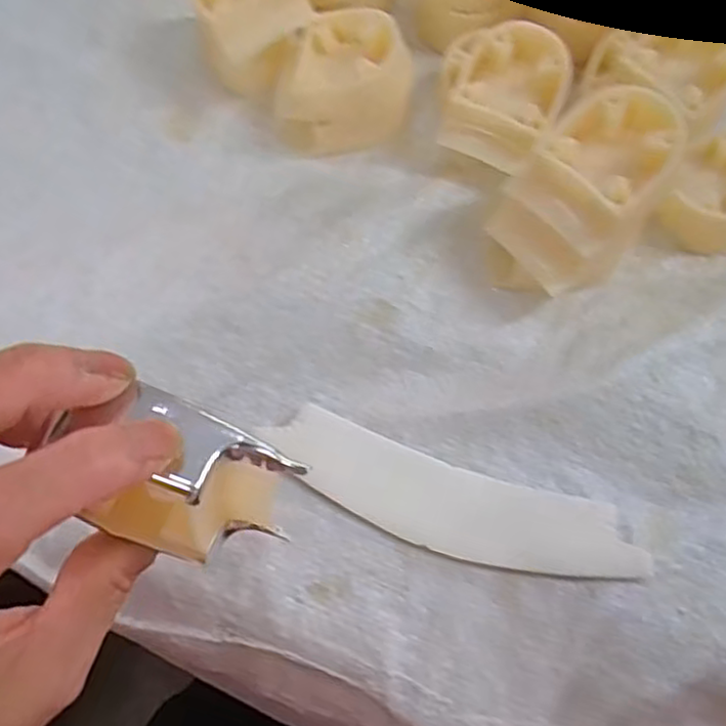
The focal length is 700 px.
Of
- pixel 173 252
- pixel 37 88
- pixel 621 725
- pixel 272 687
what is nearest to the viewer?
pixel 621 725

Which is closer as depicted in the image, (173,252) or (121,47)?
(173,252)

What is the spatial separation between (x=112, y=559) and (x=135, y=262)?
0.16 meters

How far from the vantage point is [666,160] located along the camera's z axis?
26.3cm

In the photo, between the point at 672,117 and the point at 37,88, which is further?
the point at 37,88

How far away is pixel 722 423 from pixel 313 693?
19.7 cm

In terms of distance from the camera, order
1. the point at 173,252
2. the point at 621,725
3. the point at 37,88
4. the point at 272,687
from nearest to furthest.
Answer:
1. the point at 621,725
2. the point at 272,687
3. the point at 173,252
4. the point at 37,88

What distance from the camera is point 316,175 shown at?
1.110ft

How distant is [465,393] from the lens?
0.30 m

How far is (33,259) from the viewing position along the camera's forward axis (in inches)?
12.42

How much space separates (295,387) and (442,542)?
0.291ft

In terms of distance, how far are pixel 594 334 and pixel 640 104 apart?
93 millimetres

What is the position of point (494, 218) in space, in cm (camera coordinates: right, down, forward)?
(5.7, -6.3, 30.6)

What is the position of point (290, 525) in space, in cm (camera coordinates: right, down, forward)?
(-2.9, 6.5, 28.1)

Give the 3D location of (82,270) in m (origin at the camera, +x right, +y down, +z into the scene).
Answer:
(-0.124, -0.041, 0.312)

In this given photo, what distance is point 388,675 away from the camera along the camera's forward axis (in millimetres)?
262

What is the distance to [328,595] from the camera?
27.2cm

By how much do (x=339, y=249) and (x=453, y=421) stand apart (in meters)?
0.09

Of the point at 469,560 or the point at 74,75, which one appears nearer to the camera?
the point at 469,560

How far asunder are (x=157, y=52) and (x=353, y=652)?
314 millimetres

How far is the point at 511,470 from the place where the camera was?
0.29 metres

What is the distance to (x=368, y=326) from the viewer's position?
0.31m

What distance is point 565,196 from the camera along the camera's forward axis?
0.908ft
